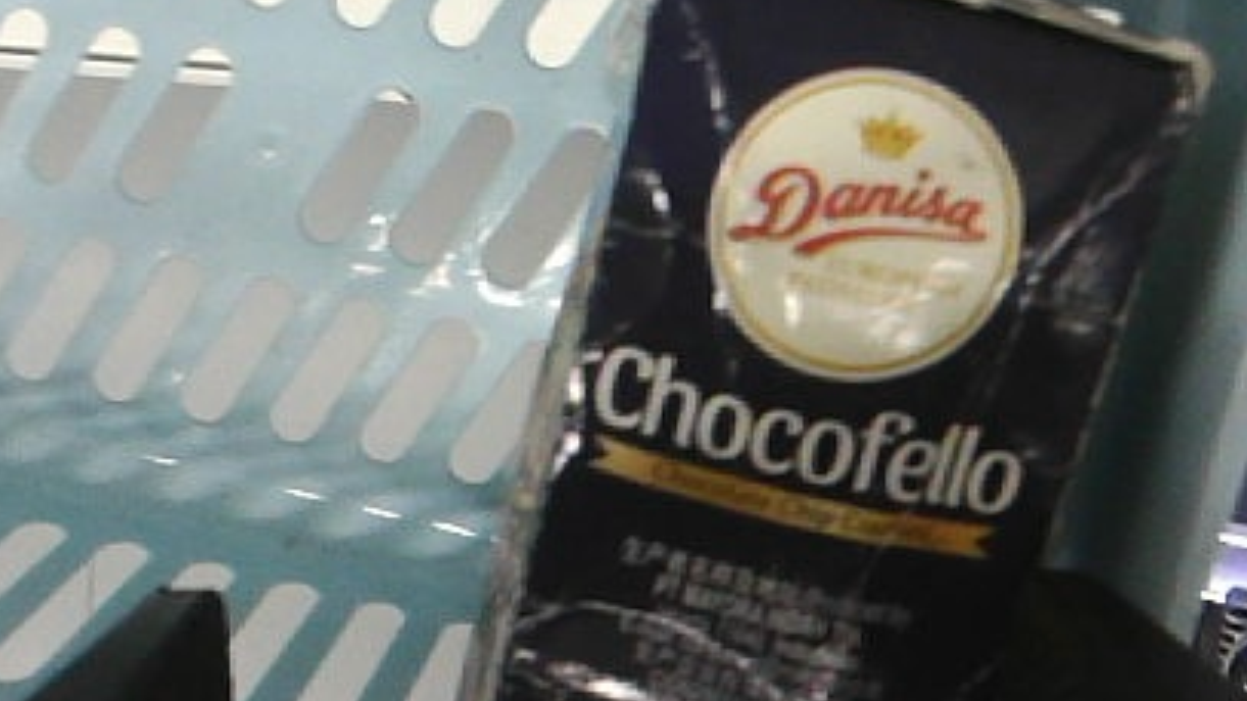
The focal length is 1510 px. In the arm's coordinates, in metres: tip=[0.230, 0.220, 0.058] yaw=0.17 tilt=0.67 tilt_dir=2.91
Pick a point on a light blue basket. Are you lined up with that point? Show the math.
Light blue basket: pixel (127, 74)
Going straight down, the gripper lands at: (632, 677)
Offset right in the image ≈ -0.174 m
Offset up in the image ≈ 0.052 m
Image right, in the arm's axes = (cos(yaw), sin(yaw)) = (cos(0.17), sin(0.17)) = (0.986, 0.169)
Image up, in the arm's axes = (-sin(yaw), cos(yaw)) = (-0.169, 0.986)
Move = offset right * image right + offset up * image up = -0.174 * (0.986, 0.169) + 0.052 * (-0.169, 0.986) = (-0.180, 0.022) m
Target = tip + move = (0.230, 0.220) + (-0.180, 0.022) = (0.050, 0.242) m
Length of the move = sqrt((-0.180)^2 + 0.022^2) = 0.181 m
Lined up (within 0.02 m)? 0.181 >= 0.02, so no
